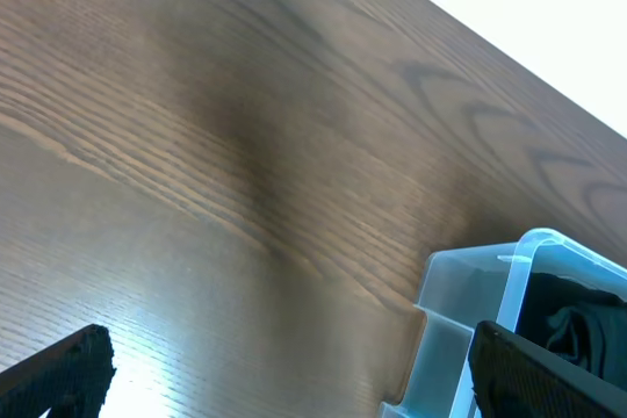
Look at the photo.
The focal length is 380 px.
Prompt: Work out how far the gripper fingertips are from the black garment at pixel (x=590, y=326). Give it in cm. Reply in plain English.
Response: 29.7 centimetres in a straight line.

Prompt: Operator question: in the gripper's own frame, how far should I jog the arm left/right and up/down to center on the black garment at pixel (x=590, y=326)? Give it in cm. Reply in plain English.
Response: It's 22.9 centimetres to the right and 12.7 centimetres down.

